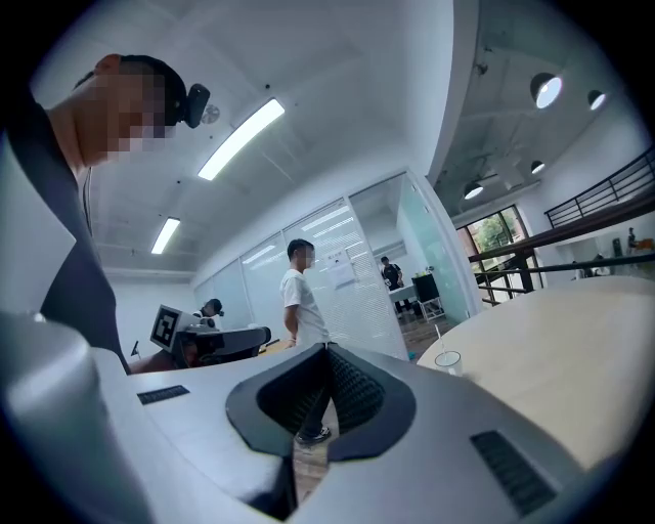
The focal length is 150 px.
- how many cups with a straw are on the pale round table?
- just one
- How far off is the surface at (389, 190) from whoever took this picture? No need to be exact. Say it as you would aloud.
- two hundred sixteen centimetres
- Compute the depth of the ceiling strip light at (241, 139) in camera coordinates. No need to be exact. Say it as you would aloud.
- one hundred eighteen centimetres
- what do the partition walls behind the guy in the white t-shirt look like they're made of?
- they look like they're made of glass.
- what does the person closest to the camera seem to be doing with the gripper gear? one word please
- testing
